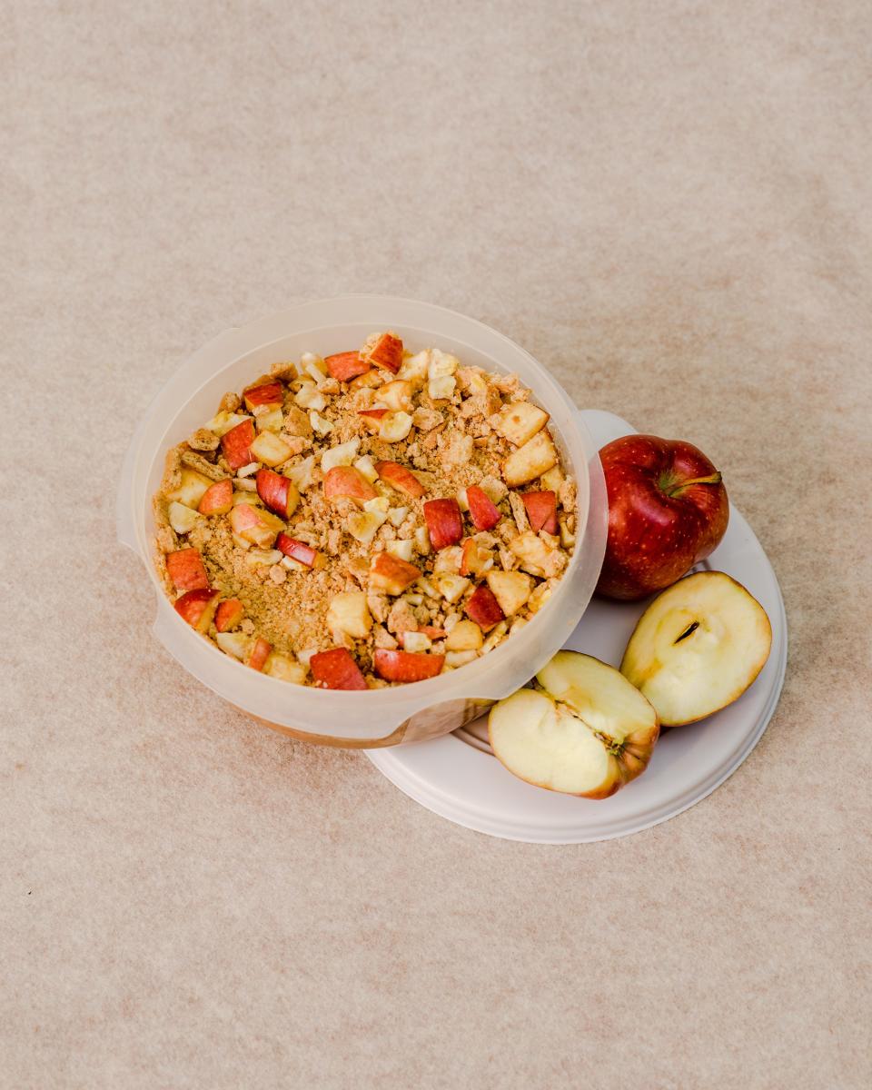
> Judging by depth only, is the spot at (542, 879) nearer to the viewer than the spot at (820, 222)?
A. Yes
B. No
A
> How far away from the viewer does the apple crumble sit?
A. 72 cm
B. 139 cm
A
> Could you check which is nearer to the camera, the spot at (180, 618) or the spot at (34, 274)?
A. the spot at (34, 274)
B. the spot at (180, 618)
B
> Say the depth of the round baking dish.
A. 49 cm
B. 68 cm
B
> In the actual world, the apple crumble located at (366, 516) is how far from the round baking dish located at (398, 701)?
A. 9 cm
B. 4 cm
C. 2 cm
A
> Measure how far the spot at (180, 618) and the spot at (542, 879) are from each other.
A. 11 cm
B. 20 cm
B
